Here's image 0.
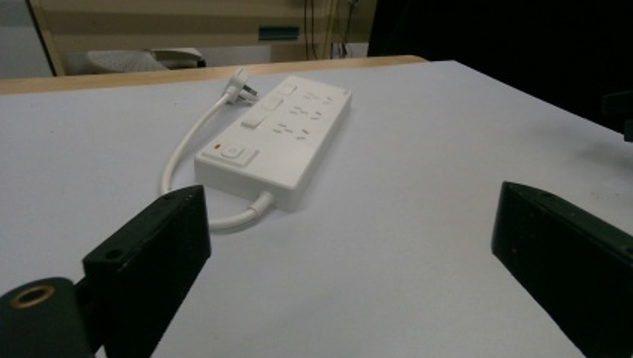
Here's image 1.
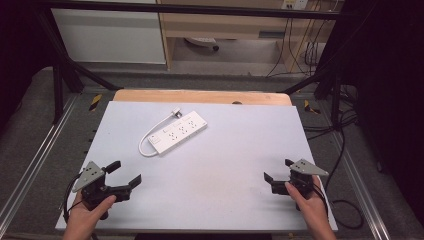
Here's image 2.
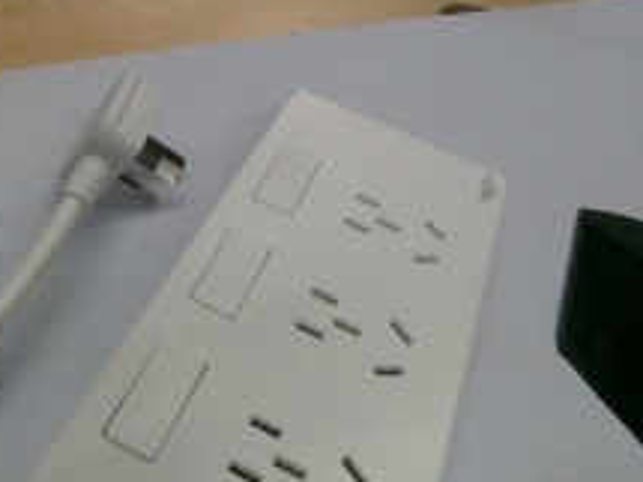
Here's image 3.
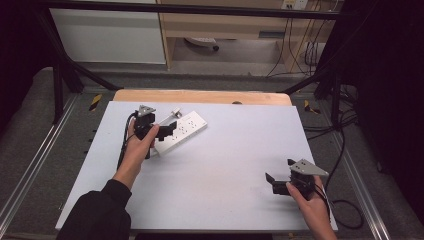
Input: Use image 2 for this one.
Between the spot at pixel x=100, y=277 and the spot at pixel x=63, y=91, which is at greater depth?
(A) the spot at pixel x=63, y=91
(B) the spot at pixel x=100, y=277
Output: (A) the spot at pixel x=63, y=91
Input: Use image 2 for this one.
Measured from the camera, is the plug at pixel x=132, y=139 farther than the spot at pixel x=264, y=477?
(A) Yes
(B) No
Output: (A) Yes
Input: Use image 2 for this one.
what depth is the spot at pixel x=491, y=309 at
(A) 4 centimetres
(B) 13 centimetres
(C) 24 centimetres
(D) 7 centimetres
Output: (C) 24 centimetres
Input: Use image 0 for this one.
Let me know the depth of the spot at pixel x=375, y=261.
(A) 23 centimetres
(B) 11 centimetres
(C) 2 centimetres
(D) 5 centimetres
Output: (A) 23 centimetres
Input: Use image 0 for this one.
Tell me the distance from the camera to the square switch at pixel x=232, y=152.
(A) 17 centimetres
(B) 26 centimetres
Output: (B) 26 centimetres
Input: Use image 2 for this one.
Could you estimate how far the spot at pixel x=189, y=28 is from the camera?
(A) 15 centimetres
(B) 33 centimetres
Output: (B) 33 centimetres
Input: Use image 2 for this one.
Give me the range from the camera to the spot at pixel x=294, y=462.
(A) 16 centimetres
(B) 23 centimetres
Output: (A) 16 centimetres
